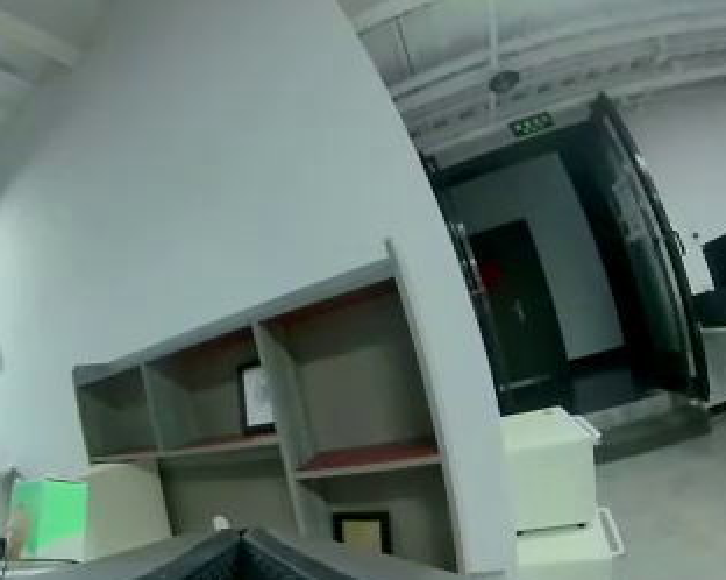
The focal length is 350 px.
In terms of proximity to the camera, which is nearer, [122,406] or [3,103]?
[122,406]

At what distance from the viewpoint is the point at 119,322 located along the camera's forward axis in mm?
826

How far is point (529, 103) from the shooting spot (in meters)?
2.907

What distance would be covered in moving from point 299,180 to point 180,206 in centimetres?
33.2

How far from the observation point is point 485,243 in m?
4.451

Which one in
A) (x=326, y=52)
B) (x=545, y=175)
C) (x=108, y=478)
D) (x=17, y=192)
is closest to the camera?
(x=108, y=478)

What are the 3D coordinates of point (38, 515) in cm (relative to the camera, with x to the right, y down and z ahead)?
(-12.4, 8.9, 8.1)

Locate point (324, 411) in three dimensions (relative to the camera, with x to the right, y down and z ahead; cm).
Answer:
(-6.9, 23.7, 66.4)

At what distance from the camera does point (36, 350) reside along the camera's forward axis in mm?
937

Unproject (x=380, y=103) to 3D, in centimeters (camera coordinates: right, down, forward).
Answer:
(5.0, -38.8, 73.1)

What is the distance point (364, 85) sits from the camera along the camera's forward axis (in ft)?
2.441

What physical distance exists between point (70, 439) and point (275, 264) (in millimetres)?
965

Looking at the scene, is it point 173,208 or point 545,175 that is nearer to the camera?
point 173,208

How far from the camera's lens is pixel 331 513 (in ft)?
2.043

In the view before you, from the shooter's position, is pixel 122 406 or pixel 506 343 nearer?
pixel 122 406

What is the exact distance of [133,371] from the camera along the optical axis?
66.2 centimetres

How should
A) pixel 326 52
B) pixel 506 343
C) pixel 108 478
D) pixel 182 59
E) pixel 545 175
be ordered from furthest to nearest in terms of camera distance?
pixel 506 343 → pixel 545 175 → pixel 182 59 → pixel 326 52 → pixel 108 478

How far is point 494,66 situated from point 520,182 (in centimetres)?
185.0

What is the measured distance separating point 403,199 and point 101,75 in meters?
1.244

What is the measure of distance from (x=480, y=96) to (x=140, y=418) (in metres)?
2.948

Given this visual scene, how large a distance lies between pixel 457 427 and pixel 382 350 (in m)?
0.191

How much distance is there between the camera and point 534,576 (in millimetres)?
740

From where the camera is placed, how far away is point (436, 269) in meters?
0.661
